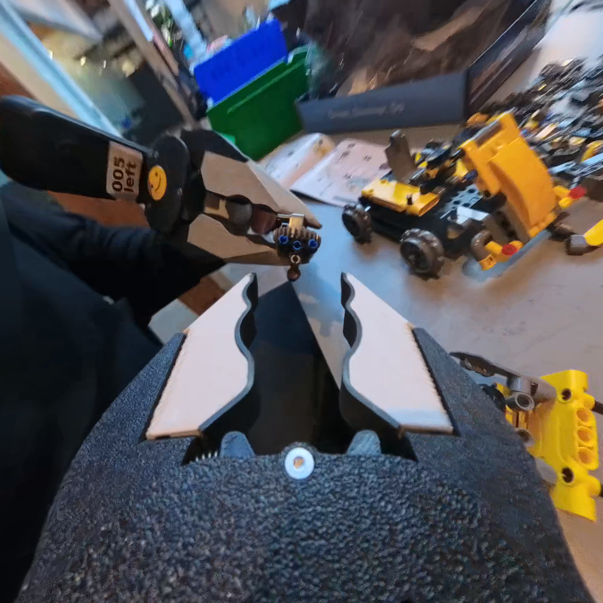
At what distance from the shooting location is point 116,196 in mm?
192

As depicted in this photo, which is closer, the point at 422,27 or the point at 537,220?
the point at 537,220

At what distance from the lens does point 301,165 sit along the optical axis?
1.365 feet

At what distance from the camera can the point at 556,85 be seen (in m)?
0.288

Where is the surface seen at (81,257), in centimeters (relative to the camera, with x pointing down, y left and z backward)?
(-5.5, 27.2, -31.3)

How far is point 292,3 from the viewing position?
39.3 cm

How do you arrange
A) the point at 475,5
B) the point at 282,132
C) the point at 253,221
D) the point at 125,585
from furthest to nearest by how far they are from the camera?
the point at 282,132, the point at 475,5, the point at 253,221, the point at 125,585

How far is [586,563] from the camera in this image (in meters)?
0.100

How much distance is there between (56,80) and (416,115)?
5.419 m

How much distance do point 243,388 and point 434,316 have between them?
0.163 metres

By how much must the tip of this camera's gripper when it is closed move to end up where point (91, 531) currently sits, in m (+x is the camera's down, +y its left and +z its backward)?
(0.055, 0.037, 0.107)

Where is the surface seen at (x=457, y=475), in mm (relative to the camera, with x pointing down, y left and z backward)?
(37, -33, -53)

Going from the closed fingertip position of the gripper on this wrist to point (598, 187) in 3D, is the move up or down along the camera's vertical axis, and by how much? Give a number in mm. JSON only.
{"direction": "up", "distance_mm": 65}

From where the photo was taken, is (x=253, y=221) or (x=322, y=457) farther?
(x=253, y=221)

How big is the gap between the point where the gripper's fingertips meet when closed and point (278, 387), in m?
0.108

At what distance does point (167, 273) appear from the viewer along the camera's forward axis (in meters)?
0.343

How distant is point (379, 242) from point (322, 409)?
168mm

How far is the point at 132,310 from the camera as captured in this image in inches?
14.68

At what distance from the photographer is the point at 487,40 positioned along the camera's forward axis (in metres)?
0.313

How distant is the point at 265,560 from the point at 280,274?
0.268m

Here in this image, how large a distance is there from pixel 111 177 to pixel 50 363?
15.0 cm

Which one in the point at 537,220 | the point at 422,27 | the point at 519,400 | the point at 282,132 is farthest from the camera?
the point at 282,132

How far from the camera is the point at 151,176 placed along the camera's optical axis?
0.205 m

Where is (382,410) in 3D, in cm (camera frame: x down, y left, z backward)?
(2.8, -2.1, -6.6)

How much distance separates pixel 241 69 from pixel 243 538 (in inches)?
40.70

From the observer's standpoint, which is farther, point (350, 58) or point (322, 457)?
point (350, 58)

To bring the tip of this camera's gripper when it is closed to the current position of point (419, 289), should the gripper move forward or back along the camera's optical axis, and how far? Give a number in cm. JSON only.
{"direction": "forward", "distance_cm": 5.3}
